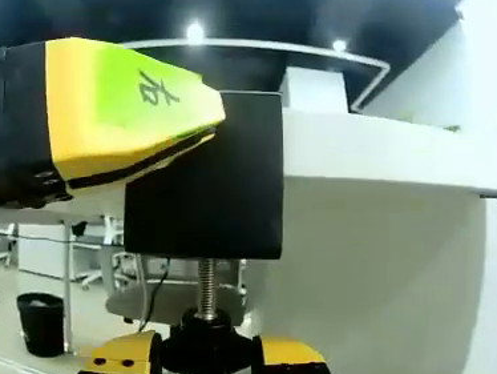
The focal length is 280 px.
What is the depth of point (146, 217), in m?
0.082
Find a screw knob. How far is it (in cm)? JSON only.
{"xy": [205, 348], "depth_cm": 9.4}
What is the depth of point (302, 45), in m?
2.754
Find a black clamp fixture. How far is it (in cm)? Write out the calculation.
Pixel: (205, 190)
Edge pixels: (125, 238), (281, 238)
Span in pixels = 281 - 125 = 156 px
Real span ~ 4.7 cm
Distance = focal length * real span / span in pixels = 280 * 4.7 / 156 = 8.4 cm
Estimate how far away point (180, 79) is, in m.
0.061
